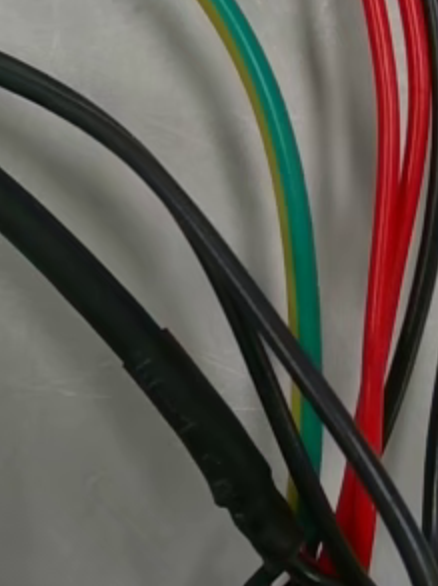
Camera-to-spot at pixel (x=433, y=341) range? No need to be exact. 10 cm
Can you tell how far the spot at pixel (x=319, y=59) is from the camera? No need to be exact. 9 cm
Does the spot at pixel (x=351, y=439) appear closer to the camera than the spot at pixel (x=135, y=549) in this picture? Yes
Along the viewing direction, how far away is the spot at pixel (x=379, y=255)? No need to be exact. 9 cm
